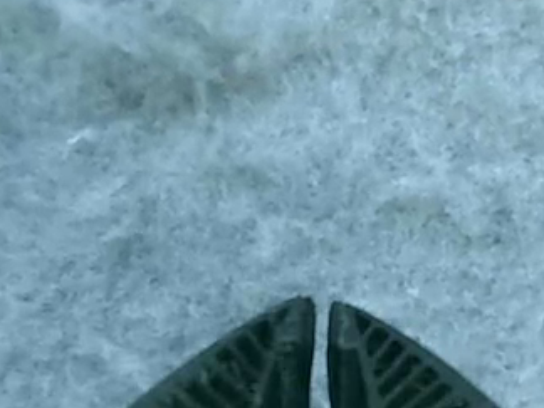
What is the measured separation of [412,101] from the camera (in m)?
0.137

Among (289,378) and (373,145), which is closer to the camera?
(289,378)

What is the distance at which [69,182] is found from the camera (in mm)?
146

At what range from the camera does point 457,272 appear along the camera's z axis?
13.2 cm

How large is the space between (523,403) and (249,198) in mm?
60

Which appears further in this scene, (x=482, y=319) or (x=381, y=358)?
(x=482, y=319)

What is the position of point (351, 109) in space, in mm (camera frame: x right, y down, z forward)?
(15, -17, 139)

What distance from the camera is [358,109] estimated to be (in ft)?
0.454

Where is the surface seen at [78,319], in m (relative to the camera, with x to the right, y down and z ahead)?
(-0.034, 0.021, 0.142)

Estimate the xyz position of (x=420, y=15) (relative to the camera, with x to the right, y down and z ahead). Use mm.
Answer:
(28, -35, 138)

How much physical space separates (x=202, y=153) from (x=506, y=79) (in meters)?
0.058

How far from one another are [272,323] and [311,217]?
0.026 m

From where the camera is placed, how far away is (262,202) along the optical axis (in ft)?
0.458

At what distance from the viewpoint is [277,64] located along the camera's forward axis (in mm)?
142

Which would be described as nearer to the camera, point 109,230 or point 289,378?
point 289,378

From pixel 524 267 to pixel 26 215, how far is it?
9.1 cm

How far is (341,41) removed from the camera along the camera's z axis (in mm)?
140

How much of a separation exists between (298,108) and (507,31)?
0.042 meters

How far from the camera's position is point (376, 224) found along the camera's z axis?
13.6 cm

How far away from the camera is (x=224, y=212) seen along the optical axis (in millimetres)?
140
